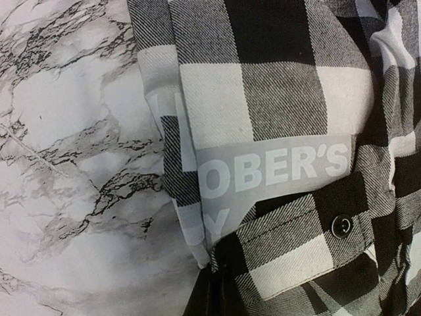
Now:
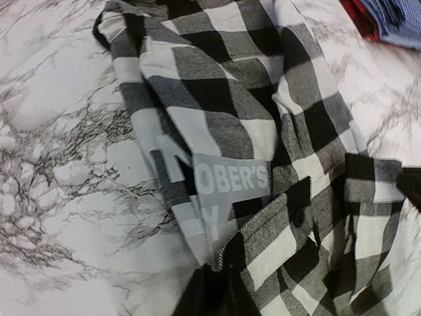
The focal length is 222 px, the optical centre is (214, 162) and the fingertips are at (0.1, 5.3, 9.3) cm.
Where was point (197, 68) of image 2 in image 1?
out of view
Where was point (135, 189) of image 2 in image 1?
[49, 154]
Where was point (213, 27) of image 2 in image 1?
out of view
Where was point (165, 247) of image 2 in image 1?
[103, 255]
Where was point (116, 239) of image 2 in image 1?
[30, 237]
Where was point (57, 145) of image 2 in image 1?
out of view
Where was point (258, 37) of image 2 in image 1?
out of view
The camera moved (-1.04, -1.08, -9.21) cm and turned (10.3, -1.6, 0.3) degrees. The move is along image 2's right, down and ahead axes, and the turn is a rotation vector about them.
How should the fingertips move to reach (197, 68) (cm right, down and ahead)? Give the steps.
Match in image 1: out of view, so can't triangulate
Depth: about 17.5 cm
Right of the camera: about -1.4 cm
Down from the camera: about -7.9 cm
From the fingertips = (right, down, depth) - fingertips = (-1.4, -7.9, 17.5) - (0.1, 5.3, 9.3) = (-1.5, -13.2, 8.2) cm
Would the fingertips close on that exact spot? no
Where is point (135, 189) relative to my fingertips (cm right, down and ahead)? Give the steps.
Match in image 1: (49, 154)
Lens distortion: too large to triangulate
Depth: about 18.1 cm
Right of the camera: about -6.7 cm
Down from the camera: about 2.3 cm
From the fingertips = (right, down, depth) - fingertips = (-6.7, 2.3, 18.1) - (0.1, 5.3, 9.3) = (-6.8, -3.0, 8.8) cm
Would the fingertips close on that exact spot? no
